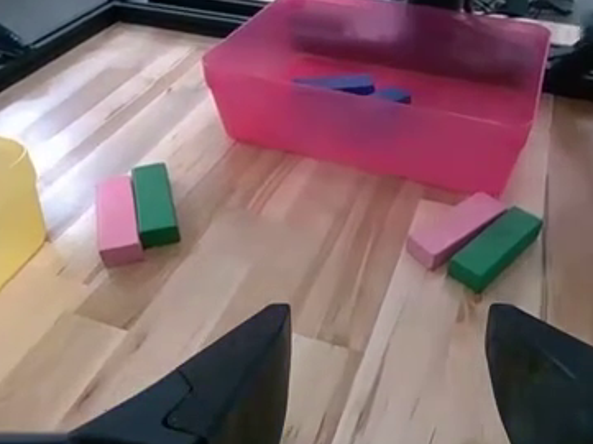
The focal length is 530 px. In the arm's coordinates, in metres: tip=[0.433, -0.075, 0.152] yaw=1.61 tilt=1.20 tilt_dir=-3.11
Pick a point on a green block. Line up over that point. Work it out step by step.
Green block: at (505, 239)
Where the gripper would land: below the image
Gap right in the image ≈ 0.096 m
Gap up in the image ≈ 0.193 m
Image right, in the arm's axes = (cos(yaw), sin(yaw)) = (cos(1.61), sin(1.61)) = (-0.039, 0.999)
Image up, in the arm's axes = (-sin(yaw), cos(yaw)) = (-0.999, -0.039)
Move = gap right × image right + gap up × image up = 0.096 × (-0.039, 0.999) + 0.193 × (-0.999, -0.039) = (-0.197, 0.088) m
Target = tip + move = (0.433, -0.075) + (-0.197, 0.088) = (0.236, 0.013) m
Distance to move = √((-0.197)² + 0.088²) = 0.216 m
Lined up already (within 0.02 m)? 0.216 ≥ 0.02, so no
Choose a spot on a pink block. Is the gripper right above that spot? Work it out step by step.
Pink block: at (436, 240)
Where the gripper would land: below the image
Gap right in the image ≈ 0.051 m
Gap up in the image ≈ 0.192 m
Image right, in the arm's axes = (cos(yaw), sin(yaw)) = (cos(1.61), sin(1.61)) = (-0.039, 0.999)
Image up, in the arm's axes = (-sin(yaw), cos(yaw)) = (-0.999, -0.039)
Move = gap right × image right + gap up × image up = 0.051 × (-0.039, 0.999) + 0.192 × (-0.999, -0.039) = (-0.194, 0.043) m
Target = tip + move = (0.433, -0.075) + (-0.194, 0.043) = (0.239, -0.032) m
Distance to move = √((-0.194)² + 0.043²) = 0.199 m
Lined up (within 0.02 m)? 0.199 ≥ 0.02, so no
